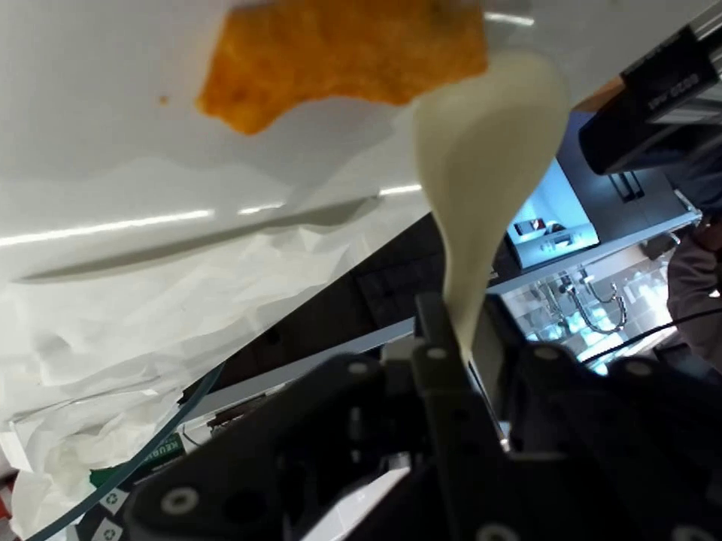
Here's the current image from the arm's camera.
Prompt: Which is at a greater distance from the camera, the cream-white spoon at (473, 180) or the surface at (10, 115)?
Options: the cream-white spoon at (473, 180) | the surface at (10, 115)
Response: the cream-white spoon at (473, 180)

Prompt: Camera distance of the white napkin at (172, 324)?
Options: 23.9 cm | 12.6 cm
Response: 23.9 cm

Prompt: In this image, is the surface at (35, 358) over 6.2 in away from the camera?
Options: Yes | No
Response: Yes

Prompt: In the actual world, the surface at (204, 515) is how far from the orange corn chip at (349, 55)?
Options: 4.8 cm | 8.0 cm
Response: 8.0 cm

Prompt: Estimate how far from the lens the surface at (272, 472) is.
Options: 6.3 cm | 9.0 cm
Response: 9.0 cm

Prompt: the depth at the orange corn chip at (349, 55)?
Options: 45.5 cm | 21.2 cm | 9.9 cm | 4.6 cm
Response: 9.9 cm

